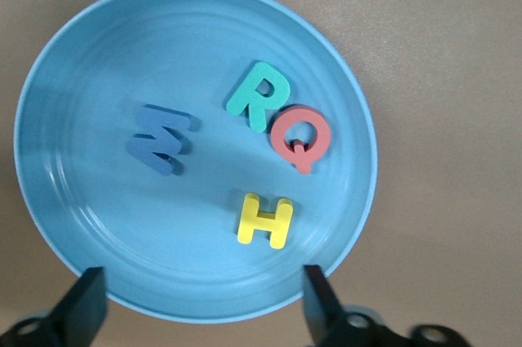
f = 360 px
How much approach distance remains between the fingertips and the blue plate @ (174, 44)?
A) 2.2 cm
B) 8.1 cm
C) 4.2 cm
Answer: C
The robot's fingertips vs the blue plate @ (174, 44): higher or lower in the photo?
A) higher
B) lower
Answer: B
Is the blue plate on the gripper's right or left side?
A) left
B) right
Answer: A
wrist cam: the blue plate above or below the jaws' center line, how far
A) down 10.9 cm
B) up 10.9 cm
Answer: B
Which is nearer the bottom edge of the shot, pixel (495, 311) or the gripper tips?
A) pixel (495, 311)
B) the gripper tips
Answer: A
